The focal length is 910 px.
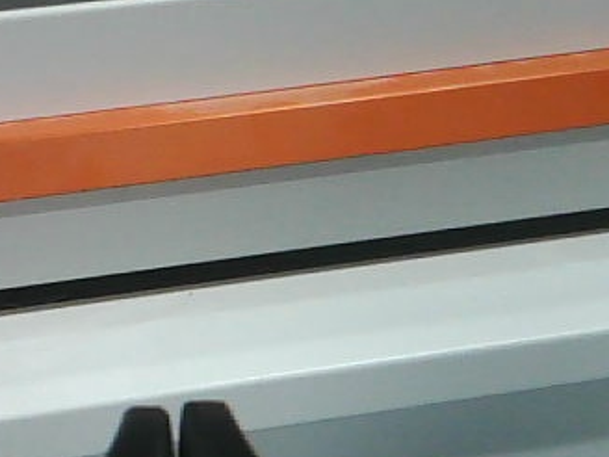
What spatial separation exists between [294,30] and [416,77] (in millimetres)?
47

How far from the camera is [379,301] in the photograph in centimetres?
33.3

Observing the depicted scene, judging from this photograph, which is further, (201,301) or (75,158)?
(201,301)

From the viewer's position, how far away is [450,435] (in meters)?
0.337

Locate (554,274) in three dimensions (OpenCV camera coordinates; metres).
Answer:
(0.090, 0.017, 0.350)

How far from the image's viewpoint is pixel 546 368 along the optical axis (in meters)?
0.327

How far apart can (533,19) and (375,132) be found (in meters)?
0.074

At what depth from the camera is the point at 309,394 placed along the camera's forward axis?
12.01 inches

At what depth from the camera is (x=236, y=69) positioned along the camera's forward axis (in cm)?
31.9

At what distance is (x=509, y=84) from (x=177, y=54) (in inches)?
4.49

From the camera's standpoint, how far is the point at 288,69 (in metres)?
0.325

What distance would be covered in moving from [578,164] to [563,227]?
3.1 centimetres

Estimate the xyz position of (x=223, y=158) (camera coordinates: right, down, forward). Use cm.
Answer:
(-2.7, -2.4, 30.7)

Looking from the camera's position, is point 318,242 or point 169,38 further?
point 318,242

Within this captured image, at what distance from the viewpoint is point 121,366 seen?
30.0 cm

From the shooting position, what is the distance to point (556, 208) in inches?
14.69

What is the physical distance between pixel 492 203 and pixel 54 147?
6.65 inches

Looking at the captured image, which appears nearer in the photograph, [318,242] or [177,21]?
[177,21]

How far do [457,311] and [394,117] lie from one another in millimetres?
71

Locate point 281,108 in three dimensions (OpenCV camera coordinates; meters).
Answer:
(-0.008, -0.040, 0.309)

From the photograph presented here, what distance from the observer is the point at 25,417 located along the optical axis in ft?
0.924
